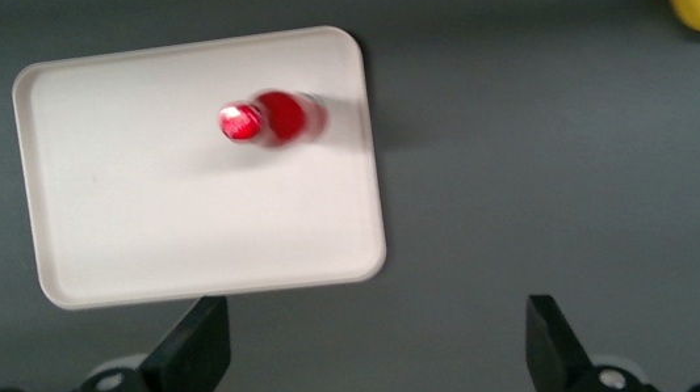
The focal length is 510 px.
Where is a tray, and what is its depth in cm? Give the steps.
Location: (137, 211)
Edge pixels: (27, 193), (373, 150)
Size in the image = √((373 - 27)² + (193 - 150)²) = 349 px
True size ≈ 38.6 cm
Depth = focal length · true size / size in the image = 510 · 38.6 / 349 = 56.4 cm
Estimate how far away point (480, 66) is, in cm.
53.3
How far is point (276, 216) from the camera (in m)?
0.543
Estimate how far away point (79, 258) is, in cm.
55.2
